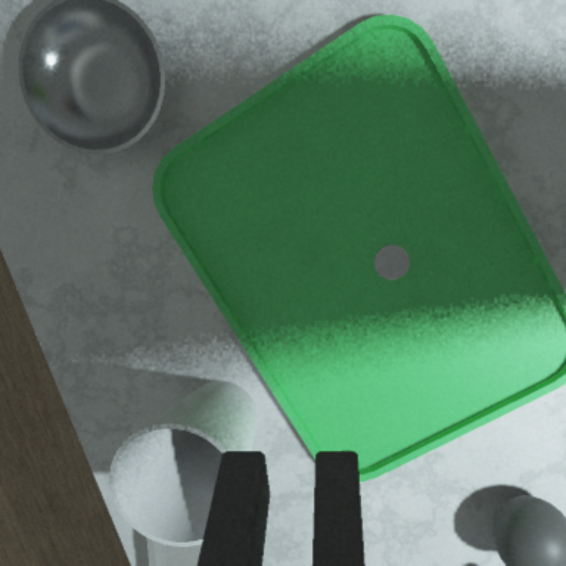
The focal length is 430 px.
**Question:** i need the depth for the cup
Roughly is fine.
**Answer:** 32cm

**Question:** Where does the surface at (x=395, y=557) sit, left or right, with respect to the gripper?
**Answer:** Right

**Question:** The distance from the gripper fingertips to the tray at (x=319, y=229) is what? Roughly is fine.
**Answer:** 22cm

**Question:** Determine how far the end effector tips are from the coin at (x=391, y=261). Roughly is fine.
**Answer:** 21cm

**Question:** how far to the ball from the fingertips
Roughly is fine.
**Answer:** 26cm

**Question:** Does the bowl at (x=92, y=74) lie on the left-hand or right-hand side of the gripper?
**Answer:** Left

**Question:** Am I, at my fingertips, closer than 50cm to the surface at (x=485, y=196)?
**Answer:** Yes

**Question:** With 10cm more along my pointing direction, would I still be short of the bowl?
**Answer:** Yes

